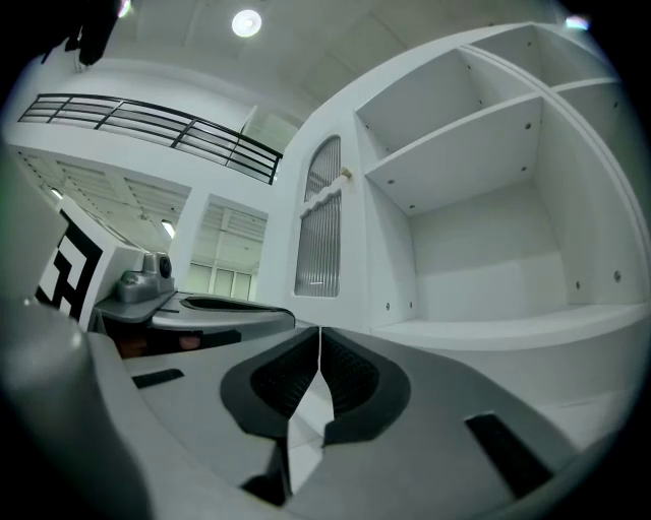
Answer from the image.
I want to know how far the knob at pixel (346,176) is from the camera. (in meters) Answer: 0.32
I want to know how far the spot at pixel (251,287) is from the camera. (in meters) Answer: 5.96
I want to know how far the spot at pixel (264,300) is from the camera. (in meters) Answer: 1.31
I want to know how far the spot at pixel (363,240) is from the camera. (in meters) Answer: 0.26
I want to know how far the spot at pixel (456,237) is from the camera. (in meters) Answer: 0.33
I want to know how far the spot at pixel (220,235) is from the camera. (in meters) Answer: 2.79
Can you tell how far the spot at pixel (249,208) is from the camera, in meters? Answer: 1.78
